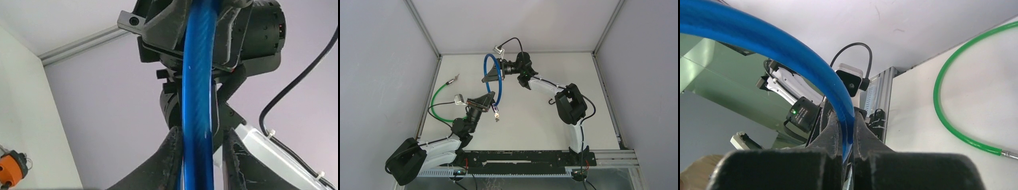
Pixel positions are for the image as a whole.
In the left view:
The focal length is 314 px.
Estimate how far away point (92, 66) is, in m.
0.919
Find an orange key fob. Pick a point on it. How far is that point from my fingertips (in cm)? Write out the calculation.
Where the fingertips would meet: pixel (205, 133), depth ≈ 14.9 cm
Orange key fob: pixel (9, 169), depth ≈ 45.6 cm
Forward = object depth - fingertip depth = 45.6 - 14.9 = 30.7 cm
Right of the fingertips ≈ -29.2 cm
Down from the fingertips ≈ 8.9 cm
Total distance = sqrt(forward^2 + right^2 + down^2) = sqrt(30.7^2 + (-29.2)^2 + 8.9^2) = 43.3 cm
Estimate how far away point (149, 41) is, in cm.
18.1
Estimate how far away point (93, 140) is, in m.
0.851
